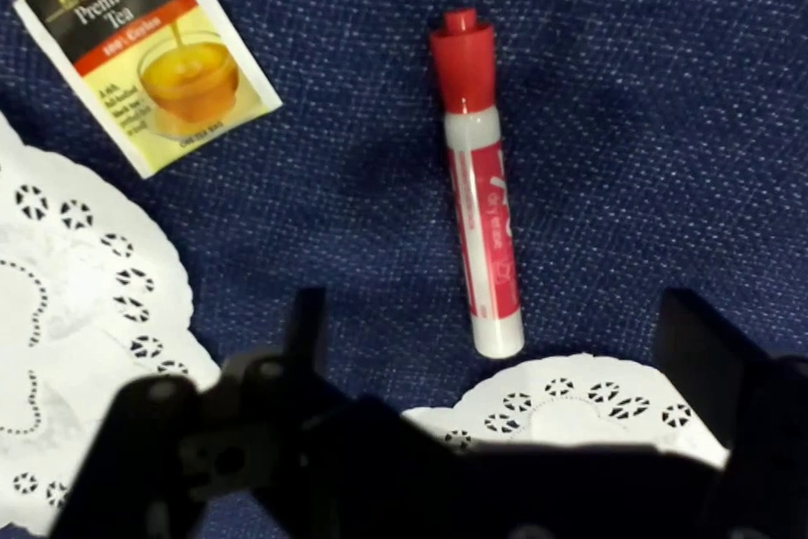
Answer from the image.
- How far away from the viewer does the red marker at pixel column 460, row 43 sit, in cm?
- Approx. 16.4 cm.
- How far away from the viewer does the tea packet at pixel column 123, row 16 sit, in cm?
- Approx. 17.6 cm.
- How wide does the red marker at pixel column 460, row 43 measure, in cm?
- Approx. 1.6 cm.
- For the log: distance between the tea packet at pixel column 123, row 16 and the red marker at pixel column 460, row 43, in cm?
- Approx. 9.6 cm.
